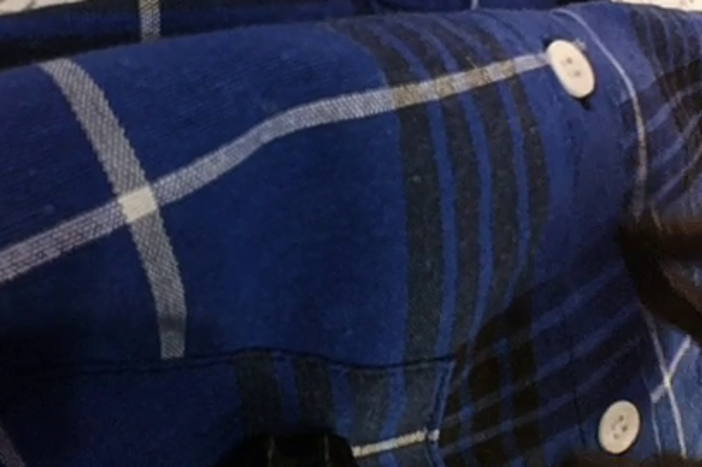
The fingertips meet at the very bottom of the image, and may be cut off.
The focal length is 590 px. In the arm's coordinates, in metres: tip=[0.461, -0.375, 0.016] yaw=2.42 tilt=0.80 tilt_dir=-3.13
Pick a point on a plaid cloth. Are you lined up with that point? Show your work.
Plaid cloth: at (268, 185)
Where the gripper would land, going straight down: (254, 433)
Offset right in the image ~ -0.020 m (measured in the arm's xy plane; from this camera angle, the point appears right of the landing spot)
Offset up in the image ~ 0.048 m
Image right, in the arm's axes = (cos(yaw), sin(yaw)) = (cos(2.42), sin(2.42)) = (-0.751, 0.661)
Image up, in the arm's axes = (-sin(yaw), cos(yaw)) = (-0.661, -0.751)
Move = offset right * image right + offset up * image up = -0.020 * (-0.751, 0.661) + 0.048 * (-0.661, -0.751) = (-0.017, -0.049) m
Goal = tip + move = (0.461, -0.375) + (-0.017, -0.049) = (0.444, -0.424) m
Length of the move = sqrt((-0.017)**2 + (-0.049)**2) = 0.052 m
Lined up (within 0.02 m)? 0.052 >= 0.02, so no
